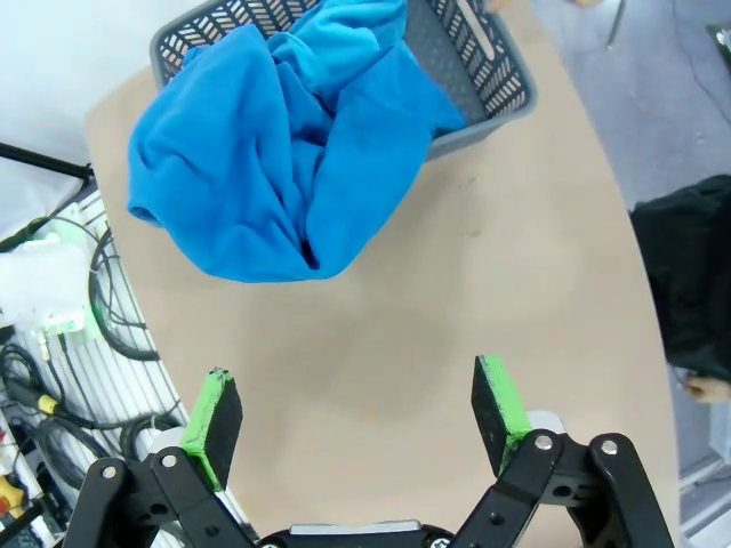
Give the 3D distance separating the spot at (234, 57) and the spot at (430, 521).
21.0 inches

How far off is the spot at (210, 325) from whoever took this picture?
18.4 inches

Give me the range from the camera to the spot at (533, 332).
17.4 inches

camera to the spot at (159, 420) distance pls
24.4 inches

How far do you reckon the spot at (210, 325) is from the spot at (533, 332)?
14.7 inches

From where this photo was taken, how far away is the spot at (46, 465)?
25.9 inches

